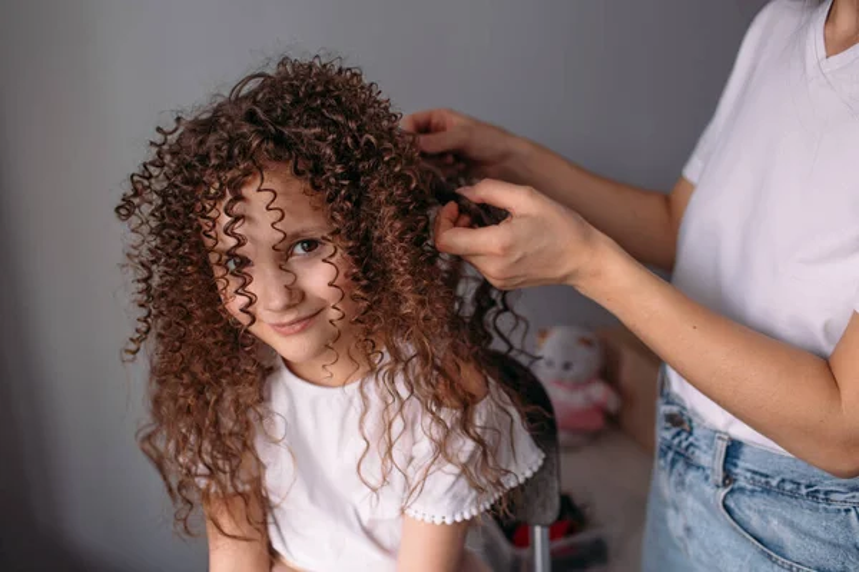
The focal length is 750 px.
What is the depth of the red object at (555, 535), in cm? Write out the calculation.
Endpoints: (511, 540), (574, 526)
Real size ≈ 13.3 cm
Size in the image = √((574 − 511)² + (540 − 526)²) = 65 px
Depth = focal length × real size / size in the image = 750 × 13.3 / 65 = 153.5 cm
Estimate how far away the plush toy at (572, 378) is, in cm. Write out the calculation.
Endpoints: (557, 325), (594, 435)
Real size ≈ 26.0 cm
Size in the image = √((594 − 557)² + (435 − 325)²) = 116 px
Depth = focal length × real size / size in the image = 750 × 26.0 / 116 = 168.1 cm
